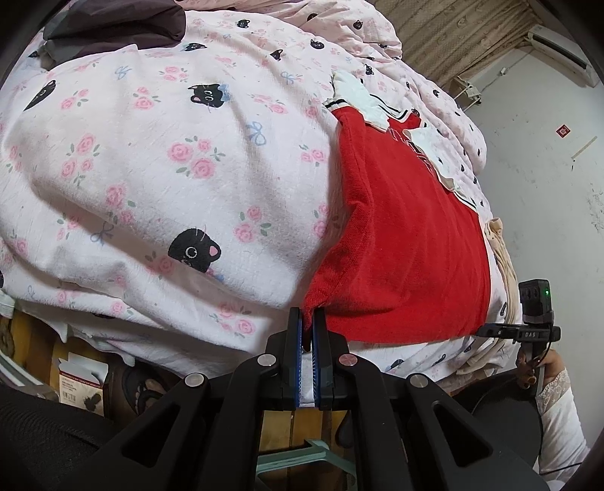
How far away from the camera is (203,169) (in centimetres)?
10.9

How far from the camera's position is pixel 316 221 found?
13.3 centimetres

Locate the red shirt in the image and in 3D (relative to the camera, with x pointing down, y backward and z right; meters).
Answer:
[408, 234], at (-0.015, -0.162, 0.080)

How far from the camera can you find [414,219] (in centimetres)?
16.9

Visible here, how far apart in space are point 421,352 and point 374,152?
0.696 feet

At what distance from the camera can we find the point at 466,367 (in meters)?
0.399

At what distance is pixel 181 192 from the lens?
10.2 cm

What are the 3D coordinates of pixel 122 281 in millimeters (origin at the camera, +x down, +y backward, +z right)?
(16, -107, -107)

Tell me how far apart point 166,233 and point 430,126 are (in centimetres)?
62.0

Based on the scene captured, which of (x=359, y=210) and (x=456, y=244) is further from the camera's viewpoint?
(x=456, y=244)

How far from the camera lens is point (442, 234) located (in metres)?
0.201

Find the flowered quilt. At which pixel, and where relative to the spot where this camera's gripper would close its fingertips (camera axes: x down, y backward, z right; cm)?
[158, 177], offset (-7.3, 3.7, -7.1)

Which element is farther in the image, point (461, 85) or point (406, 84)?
point (461, 85)

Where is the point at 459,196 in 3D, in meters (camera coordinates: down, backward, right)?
(-0.104, -0.334, 0.279)

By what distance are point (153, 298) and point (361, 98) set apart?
0.338 metres

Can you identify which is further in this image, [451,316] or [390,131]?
[390,131]

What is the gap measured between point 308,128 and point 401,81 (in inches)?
20.57

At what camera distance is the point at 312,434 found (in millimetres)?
496

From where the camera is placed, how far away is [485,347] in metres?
0.359
